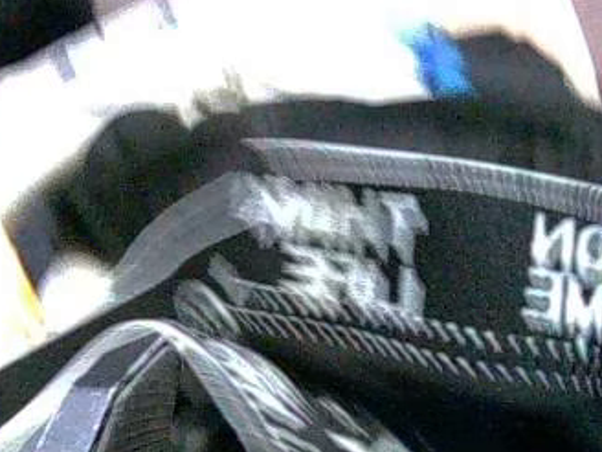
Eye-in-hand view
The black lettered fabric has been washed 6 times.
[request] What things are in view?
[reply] Black fabric with pale lettering and stitching, grey bands or straps, and a small blue item on a bright white surface.
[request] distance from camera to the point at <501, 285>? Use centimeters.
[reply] ~12.5 cm
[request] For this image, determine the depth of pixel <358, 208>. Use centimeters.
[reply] ~13.8 cm
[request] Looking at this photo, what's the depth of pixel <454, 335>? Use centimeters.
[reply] ~13.1 cm
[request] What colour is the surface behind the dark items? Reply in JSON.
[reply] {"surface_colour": "white"}
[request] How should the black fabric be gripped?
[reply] Pinch a fold gently and lift slowly.
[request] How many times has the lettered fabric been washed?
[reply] The lettered fabric has been washed 6 times.
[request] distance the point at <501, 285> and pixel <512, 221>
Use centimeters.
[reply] ~1.1 cm
